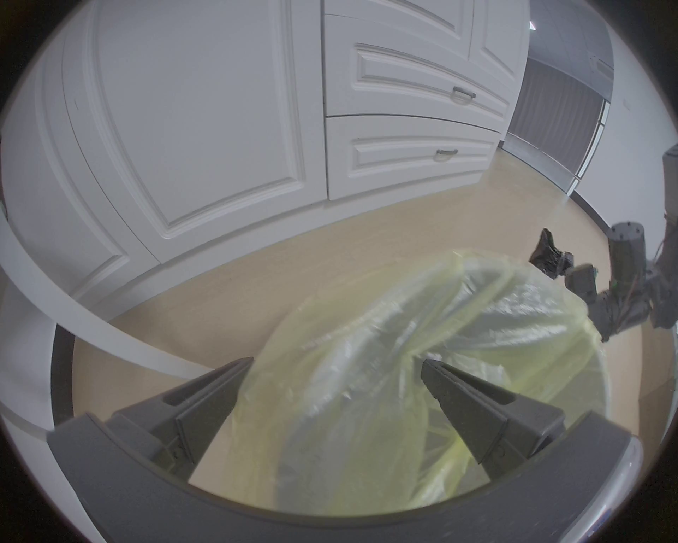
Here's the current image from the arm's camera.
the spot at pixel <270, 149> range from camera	268 mm
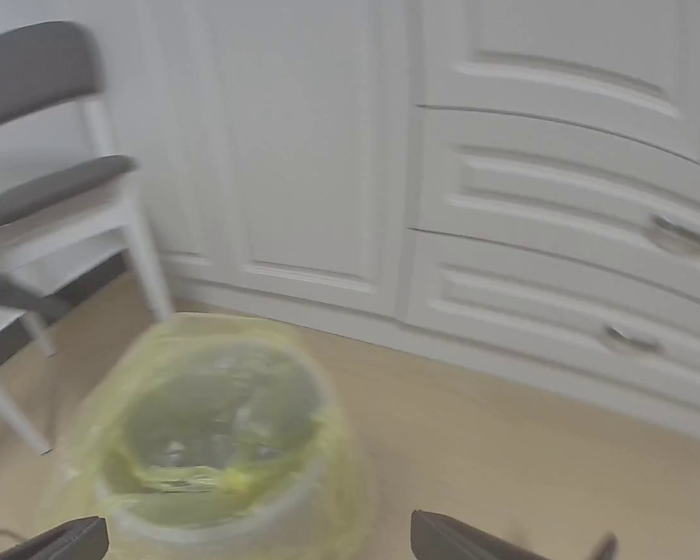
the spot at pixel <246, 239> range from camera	672 mm
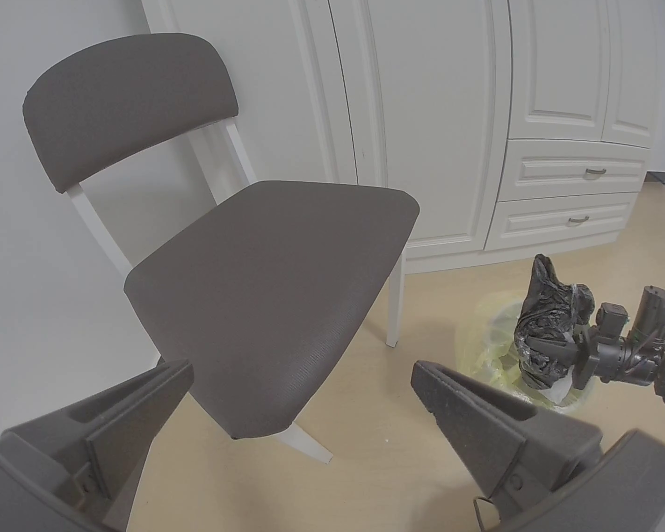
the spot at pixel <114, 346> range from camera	434 mm
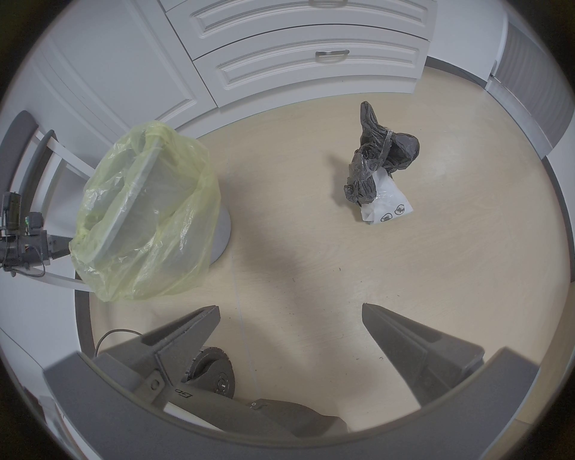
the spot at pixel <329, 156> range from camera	366 mm
